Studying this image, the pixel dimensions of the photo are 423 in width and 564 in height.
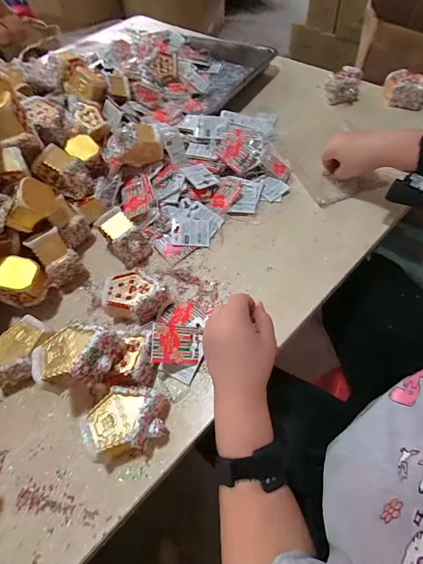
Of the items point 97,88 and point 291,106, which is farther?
point 291,106

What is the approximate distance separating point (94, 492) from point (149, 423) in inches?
3.47

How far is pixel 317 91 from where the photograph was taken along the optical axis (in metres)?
0.653

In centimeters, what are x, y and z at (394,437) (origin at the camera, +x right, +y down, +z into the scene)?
(16.3, 13.8, 27.9)

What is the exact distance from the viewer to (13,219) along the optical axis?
1.358ft

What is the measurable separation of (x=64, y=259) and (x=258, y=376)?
30.3 cm

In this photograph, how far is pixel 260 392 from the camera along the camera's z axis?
0.329m

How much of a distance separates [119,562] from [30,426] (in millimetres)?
618

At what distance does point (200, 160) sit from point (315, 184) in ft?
0.675

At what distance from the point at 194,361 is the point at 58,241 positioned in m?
0.252

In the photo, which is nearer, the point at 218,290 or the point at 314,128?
the point at 218,290

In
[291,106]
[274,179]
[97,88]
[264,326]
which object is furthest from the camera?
[291,106]

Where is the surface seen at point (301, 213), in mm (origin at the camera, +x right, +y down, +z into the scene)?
(149, -113, 495)

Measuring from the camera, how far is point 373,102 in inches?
23.91

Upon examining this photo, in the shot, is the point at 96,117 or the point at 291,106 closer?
the point at 96,117

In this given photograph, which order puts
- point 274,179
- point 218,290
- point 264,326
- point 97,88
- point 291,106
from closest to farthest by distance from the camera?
point 264,326 < point 218,290 < point 274,179 < point 97,88 < point 291,106

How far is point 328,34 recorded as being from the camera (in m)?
1.679

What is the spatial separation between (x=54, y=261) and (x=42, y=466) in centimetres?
24.2

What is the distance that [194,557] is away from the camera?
820 millimetres

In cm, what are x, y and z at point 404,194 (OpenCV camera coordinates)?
(26.4, -12.1, 40.8)

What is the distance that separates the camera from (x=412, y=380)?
1.073 feet

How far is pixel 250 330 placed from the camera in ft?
1.118

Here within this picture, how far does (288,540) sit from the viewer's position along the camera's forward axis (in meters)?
0.301
